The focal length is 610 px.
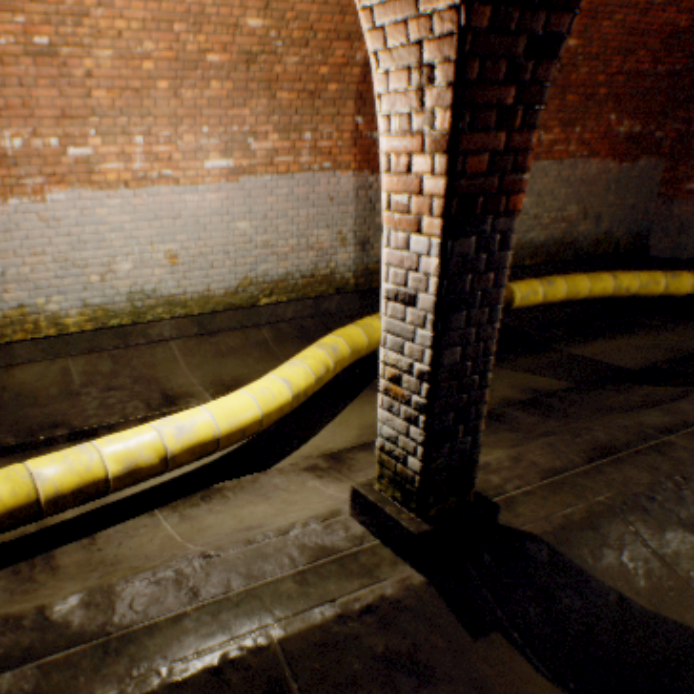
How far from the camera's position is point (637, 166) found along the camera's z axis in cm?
1197

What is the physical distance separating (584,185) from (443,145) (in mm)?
9268

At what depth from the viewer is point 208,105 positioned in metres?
7.08

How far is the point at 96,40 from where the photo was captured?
604 cm

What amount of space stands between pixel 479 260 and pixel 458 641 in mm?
1947

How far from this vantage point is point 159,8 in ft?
20.2

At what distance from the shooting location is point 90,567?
3.64 m

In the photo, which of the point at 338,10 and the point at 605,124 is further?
the point at 605,124

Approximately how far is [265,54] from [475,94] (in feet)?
16.7

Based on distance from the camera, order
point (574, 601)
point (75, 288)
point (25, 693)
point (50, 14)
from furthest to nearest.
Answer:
point (75, 288)
point (50, 14)
point (574, 601)
point (25, 693)

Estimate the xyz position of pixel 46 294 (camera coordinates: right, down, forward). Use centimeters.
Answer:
(-344, -59, 658)

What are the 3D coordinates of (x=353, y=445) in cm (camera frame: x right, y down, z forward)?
(3, 97, 593)

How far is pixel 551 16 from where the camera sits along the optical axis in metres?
2.88

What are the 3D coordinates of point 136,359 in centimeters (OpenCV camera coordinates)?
(-255, 16, 701)

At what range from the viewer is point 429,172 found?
3.00m

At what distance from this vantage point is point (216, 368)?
23.8 ft

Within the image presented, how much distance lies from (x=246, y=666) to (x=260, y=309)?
5839 millimetres

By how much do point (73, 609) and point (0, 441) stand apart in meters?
3.16

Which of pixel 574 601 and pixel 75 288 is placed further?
pixel 75 288

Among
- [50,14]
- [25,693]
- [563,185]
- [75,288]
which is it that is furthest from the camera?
[563,185]

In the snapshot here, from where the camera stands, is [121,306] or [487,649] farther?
[121,306]

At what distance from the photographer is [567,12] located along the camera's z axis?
9.59ft

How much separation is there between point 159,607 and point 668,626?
2.81m
